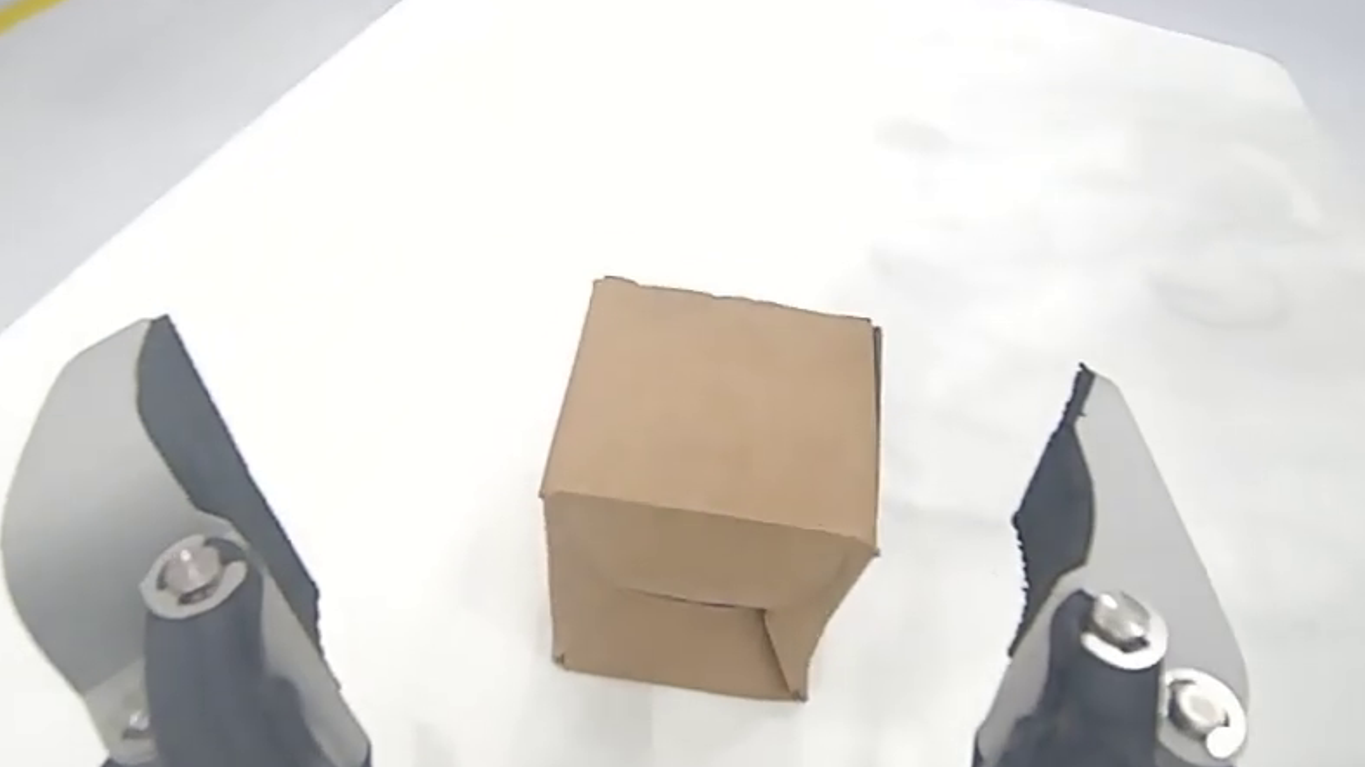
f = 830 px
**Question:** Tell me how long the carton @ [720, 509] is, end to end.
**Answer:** 11.2 centimetres.

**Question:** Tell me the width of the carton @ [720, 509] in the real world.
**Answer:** 7.6 centimetres.

